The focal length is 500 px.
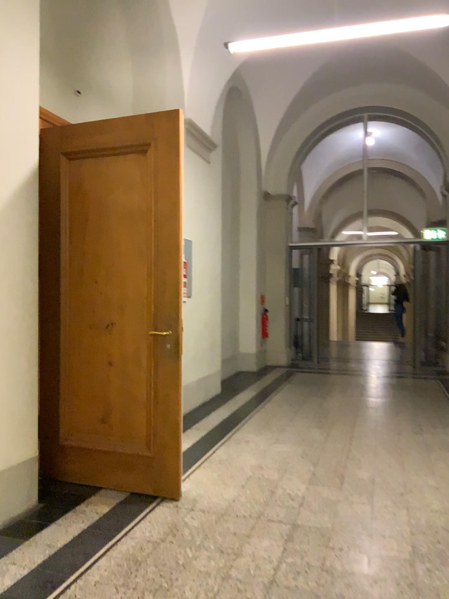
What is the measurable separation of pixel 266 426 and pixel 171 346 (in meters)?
1.88

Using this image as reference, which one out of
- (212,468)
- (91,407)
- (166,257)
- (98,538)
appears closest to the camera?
(98,538)

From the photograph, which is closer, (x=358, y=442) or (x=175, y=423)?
(x=175, y=423)

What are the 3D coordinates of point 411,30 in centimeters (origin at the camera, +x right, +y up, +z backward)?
(121, 169, -319)

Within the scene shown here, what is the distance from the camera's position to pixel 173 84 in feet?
15.9

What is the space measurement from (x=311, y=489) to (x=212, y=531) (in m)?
0.81

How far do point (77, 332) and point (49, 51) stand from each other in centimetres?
205

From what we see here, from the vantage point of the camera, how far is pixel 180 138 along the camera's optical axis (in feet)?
10.0

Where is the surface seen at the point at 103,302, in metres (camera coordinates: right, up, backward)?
(-0.78, -0.06, -3.22)

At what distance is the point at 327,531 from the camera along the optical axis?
8.38 ft

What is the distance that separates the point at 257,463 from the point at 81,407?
1.30 metres

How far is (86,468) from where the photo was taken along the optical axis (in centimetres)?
325

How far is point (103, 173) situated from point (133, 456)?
1.82 meters

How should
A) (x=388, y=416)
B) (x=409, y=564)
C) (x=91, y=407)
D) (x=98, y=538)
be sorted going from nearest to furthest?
(x=409, y=564) < (x=98, y=538) < (x=91, y=407) < (x=388, y=416)

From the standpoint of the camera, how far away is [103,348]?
322 centimetres

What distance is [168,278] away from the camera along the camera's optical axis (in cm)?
302

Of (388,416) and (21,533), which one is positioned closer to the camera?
(21,533)

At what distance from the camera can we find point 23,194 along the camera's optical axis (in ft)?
9.30

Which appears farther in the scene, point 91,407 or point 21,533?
point 91,407

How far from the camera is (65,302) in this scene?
130 inches

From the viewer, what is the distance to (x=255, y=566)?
2234 millimetres

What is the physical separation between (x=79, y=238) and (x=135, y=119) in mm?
847

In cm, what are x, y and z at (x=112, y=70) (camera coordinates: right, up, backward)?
(-99, 199, -444)
